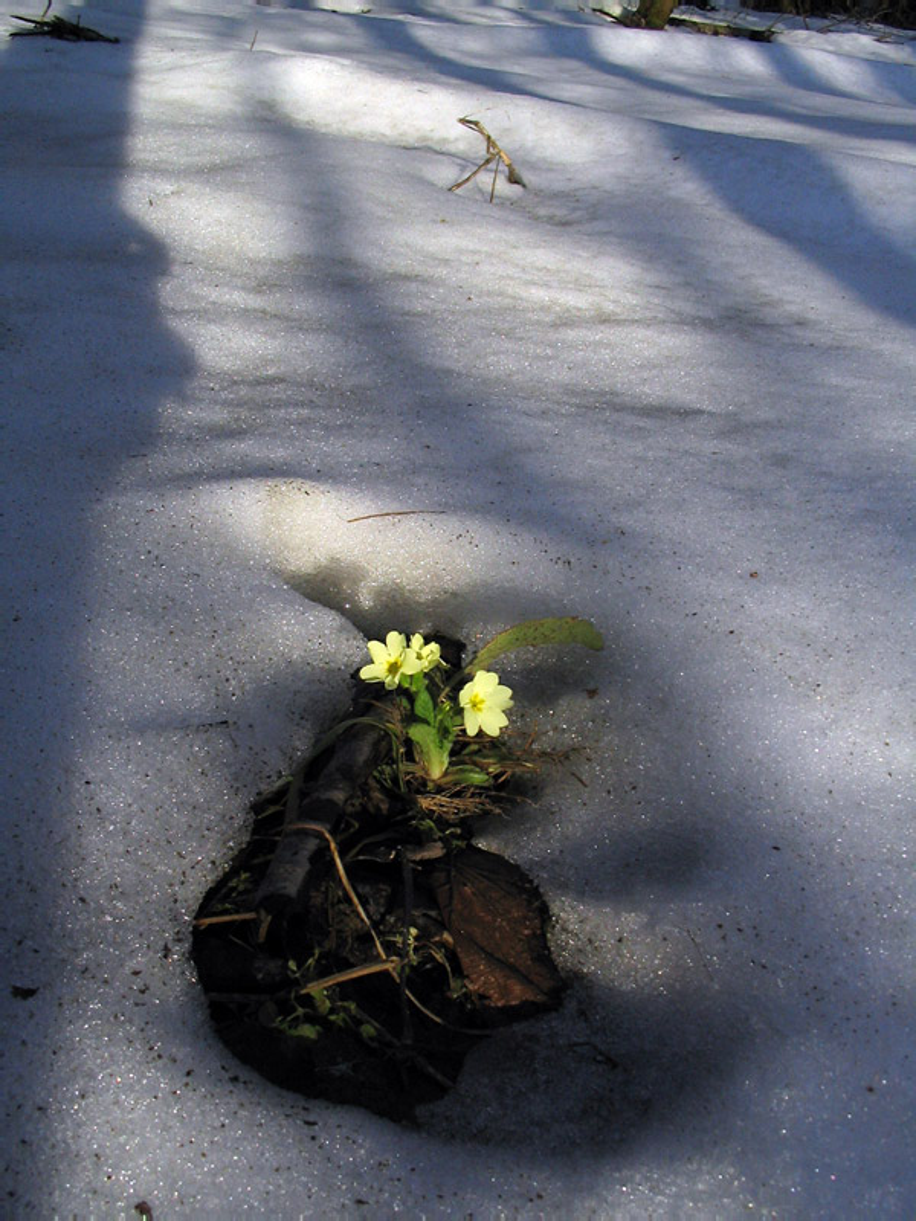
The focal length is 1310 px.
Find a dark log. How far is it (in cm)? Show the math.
Location: (321, 808)
Edge pixels: (261, 910), (376, 710)
Apparent size = sqrt((376 - 261)^2 + (910 - 710)^2) = 231 px
Physical size: about 11.3 cm
Distance from the camera = focal length * physical size / apparent size = 1310 * 11.3 / 231 = 64.1 cm
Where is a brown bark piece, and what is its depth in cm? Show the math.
Location: (498, 931)
Edge pixels: (460, 849), (533, 1012)
Apparent size = sqrt((533 - 460)^2 + (1012 - 849)^2) = 179 px
Physical size: about 8.5 cm
Distance from the camera = focal length * physical size / apparent size = 1310 * 8.5 / 179 = 62.2 cm
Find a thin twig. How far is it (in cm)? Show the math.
Location: (345, 882)
Edge pixels: (312, 823), (396, 977)
Apparent size = sqrt((396 - 312)^2 + (977 - 823)^2) = 175 px
Physical size: about 8.3 cm
Distance from the camera = focal length * physical size / apparent size = 1310 * 8.3 / 175 = 62.1 cm
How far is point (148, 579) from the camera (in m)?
0.736
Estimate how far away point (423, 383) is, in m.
0.939
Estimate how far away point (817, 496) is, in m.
0.831
